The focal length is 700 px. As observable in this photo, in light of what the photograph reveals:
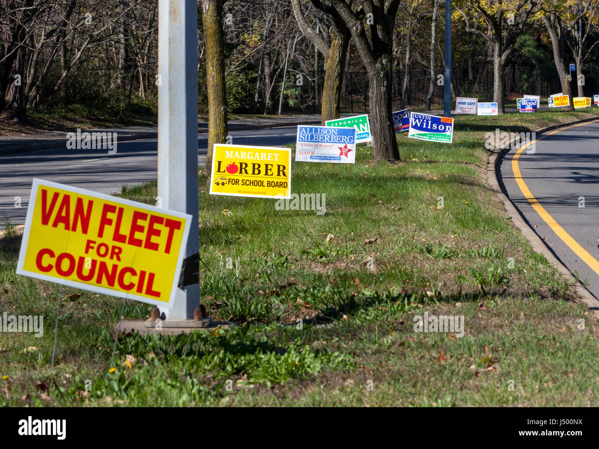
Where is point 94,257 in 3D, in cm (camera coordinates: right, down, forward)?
(-122, 20, 418)

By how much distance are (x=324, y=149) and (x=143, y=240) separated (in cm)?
781

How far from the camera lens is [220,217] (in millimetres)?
8907

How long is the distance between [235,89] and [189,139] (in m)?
35.4

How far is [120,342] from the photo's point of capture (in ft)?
14.8

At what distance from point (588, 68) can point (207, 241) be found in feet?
230

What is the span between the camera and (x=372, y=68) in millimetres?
14959

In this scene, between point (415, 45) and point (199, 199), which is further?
point (415, 45)

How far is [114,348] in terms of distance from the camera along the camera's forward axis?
4169 mm

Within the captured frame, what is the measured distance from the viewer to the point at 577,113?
1511 inches

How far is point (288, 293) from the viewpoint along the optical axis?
19.1ft

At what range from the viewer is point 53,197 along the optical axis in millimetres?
4080

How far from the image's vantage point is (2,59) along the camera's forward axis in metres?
24.9

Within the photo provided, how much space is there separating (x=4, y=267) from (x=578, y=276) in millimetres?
5280

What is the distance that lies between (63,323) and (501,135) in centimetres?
2138

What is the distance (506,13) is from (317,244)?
3067 cm

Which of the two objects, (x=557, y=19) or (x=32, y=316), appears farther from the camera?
(x=557, y=19)

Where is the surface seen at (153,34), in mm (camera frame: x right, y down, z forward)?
(-7019, -9159, 33788)

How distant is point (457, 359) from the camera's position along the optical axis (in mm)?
4300

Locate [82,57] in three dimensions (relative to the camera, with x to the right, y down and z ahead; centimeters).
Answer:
(-960, -741, 3109)
